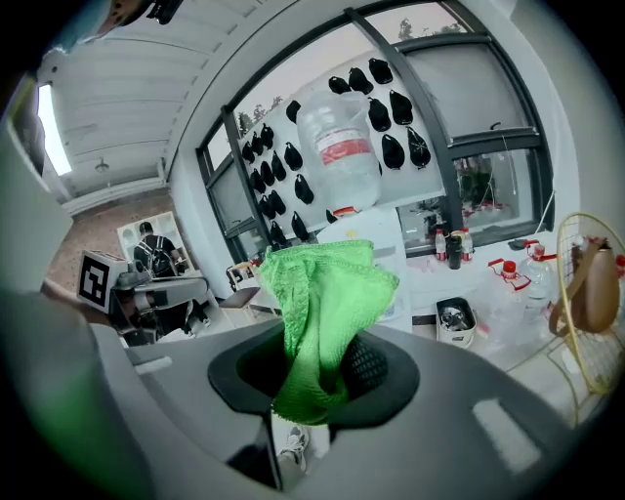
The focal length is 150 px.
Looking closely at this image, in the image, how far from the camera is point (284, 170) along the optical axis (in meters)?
1.26

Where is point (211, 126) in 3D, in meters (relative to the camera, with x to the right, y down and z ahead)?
(-1.436, -1.671, 1.441)

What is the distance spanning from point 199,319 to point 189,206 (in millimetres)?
1686

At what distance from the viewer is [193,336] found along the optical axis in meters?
1.47

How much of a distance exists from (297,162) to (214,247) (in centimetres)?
167.5

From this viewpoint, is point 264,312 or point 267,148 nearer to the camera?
point 267,148

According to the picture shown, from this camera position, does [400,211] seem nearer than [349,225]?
No

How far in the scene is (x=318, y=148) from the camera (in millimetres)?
463

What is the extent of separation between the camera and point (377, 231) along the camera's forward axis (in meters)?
0.45

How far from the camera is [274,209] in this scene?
1441mm

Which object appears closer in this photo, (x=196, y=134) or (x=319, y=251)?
(x=319, y=251)

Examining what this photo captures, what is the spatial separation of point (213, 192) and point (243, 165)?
0.87 m

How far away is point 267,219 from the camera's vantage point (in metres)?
1.56

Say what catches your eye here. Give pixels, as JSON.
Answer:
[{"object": "bright green cloth", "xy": [321, 313]}]

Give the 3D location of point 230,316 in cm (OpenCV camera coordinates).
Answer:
(-116.0, 97.5, 175.8)

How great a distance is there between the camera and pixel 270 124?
113.6cm

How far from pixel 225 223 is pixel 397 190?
215.8 cm

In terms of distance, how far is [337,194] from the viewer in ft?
1.69
